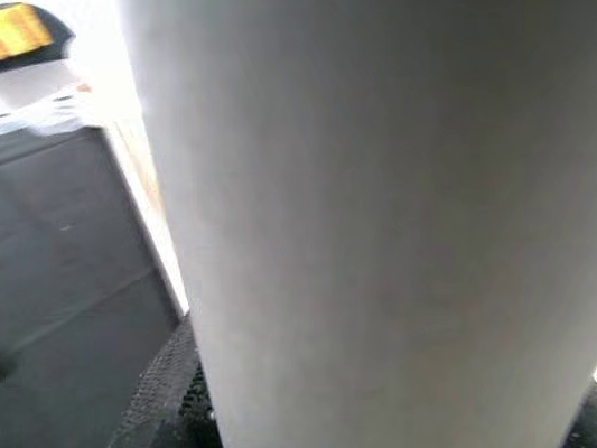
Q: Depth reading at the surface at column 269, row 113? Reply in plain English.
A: The z-distance from the camera to the surface at column 269, row 113 is 4.0 centimetres.
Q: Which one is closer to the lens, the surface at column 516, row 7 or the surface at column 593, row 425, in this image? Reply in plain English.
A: Of the two, the surface at column 516, row 7 and the surface at column 593, row 425, the one nearest the camera is the surface at column 516, row 7.
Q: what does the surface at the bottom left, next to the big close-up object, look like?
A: black, mesh-like textured material
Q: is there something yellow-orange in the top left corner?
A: Yes, there's a yellow-orange item up there.
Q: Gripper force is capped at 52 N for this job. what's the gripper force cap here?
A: 52 N
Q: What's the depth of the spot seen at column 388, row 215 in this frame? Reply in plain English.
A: From the viewpoint of this photo, the spot seen at column 388, row 215 is 4.2 centimetres away.
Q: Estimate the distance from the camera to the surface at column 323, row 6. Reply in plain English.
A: The z-distance from the camera to the surface at column 323, row 6 is 3.6 centimetres.
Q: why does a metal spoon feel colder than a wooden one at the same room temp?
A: Metal conducts heat away from your hand faster than wood does.
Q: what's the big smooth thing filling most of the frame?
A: a plain grey object, narrower toward the bottom
